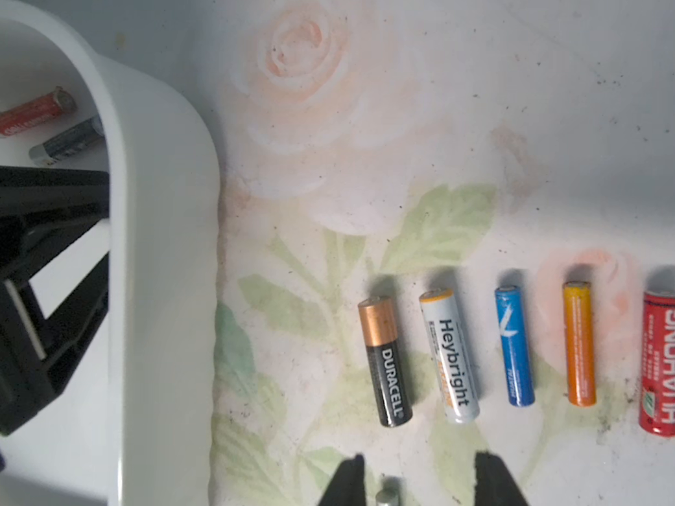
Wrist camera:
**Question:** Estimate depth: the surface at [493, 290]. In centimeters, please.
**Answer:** About 16.9 cm

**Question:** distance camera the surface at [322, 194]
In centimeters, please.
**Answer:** About 19.0 cm

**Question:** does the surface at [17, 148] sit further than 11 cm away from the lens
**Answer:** Yes

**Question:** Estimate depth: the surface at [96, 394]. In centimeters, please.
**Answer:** About 24.5 cm

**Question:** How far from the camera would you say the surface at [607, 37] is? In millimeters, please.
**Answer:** About 142 mm

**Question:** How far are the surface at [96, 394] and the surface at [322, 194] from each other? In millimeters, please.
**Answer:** About 153 mm

